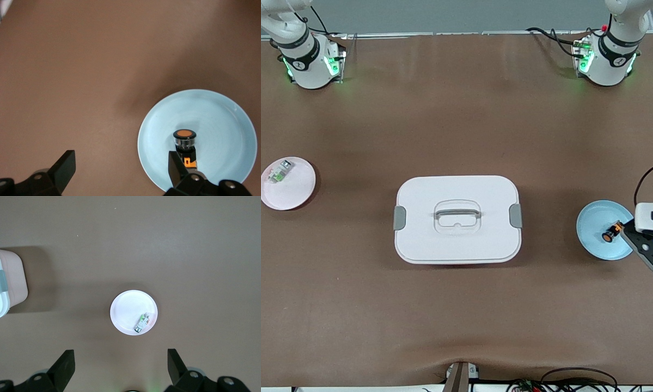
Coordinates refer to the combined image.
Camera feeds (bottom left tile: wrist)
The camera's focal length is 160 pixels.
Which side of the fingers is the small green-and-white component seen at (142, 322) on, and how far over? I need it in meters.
Right by 0.057 m
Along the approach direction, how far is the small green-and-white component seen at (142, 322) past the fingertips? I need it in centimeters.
43.0 cm
